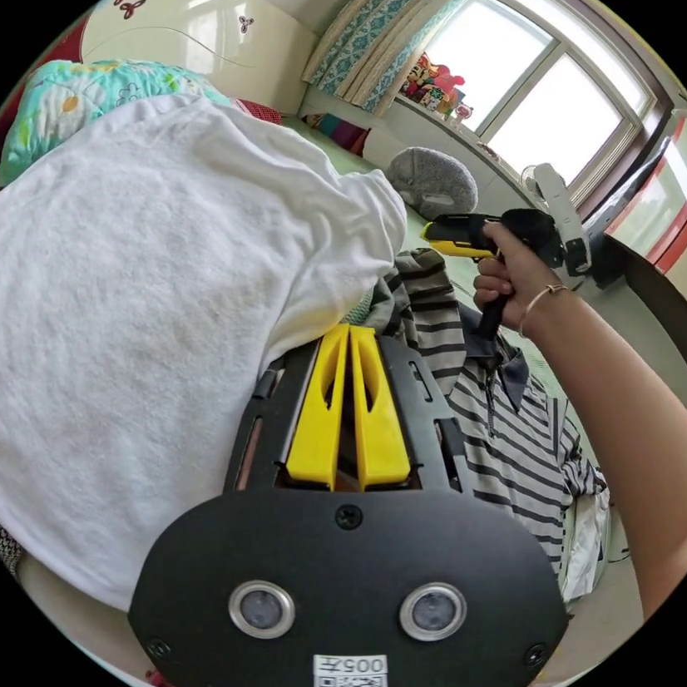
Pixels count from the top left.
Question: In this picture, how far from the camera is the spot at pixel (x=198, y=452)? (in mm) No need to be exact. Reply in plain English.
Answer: The distance from the camera to the spot at pixel (x=198, y=452) is 80 mm.

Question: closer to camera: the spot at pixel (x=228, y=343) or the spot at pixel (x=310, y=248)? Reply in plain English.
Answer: Of the spot at pixel (x=310, y=248) and the spot at pixel (x=228, y=343), the one nearer the lens is the spot at pixel (x=228, y=343).

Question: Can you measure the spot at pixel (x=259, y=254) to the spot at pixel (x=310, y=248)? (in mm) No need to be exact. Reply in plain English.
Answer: Measured point to point, the spot at pixel (x=259, y=254) and the spot at pixel (x=310, y=248) are 32 mm apart.

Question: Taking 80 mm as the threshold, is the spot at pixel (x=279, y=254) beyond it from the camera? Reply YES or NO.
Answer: YES

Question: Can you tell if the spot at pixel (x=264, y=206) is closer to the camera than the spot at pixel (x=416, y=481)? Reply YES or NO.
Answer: NO

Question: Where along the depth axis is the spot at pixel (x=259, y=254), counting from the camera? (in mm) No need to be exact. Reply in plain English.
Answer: The estimated depth of the spot at pixel (x=259, y=254) from the camera is 111 mm.

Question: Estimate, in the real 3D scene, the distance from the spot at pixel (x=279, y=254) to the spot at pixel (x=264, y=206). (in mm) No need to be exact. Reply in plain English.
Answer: The spot at pixel (x=264, y=206) lies at a distance from the spot at pixel (x=279, y=254) of about 37 mm.

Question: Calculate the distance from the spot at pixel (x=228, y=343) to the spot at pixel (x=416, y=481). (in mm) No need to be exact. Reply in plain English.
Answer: A string stretched from the spot at pixel (x=228, y=343) to the spot at pixel (x=416, y=481) would measure 90 mm.

